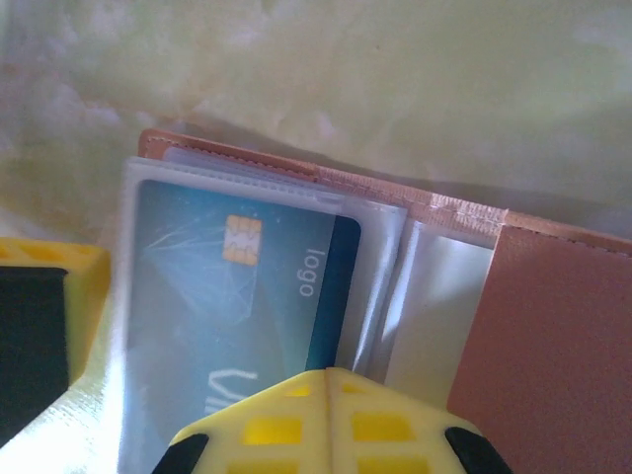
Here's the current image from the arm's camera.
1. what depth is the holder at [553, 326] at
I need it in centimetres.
7.6 cm
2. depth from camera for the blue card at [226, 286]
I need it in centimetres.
9.6 cm
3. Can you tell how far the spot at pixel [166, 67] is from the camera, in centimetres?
11.7 cm
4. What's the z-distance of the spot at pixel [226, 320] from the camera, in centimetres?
9.7 cm
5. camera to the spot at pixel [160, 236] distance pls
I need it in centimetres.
9.8 cm
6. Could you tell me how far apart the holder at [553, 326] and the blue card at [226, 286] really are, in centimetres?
7.3 cm
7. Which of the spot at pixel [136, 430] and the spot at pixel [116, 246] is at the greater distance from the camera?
The spot at pixel [116, 246]
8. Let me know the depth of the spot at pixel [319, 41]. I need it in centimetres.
9.5 cm
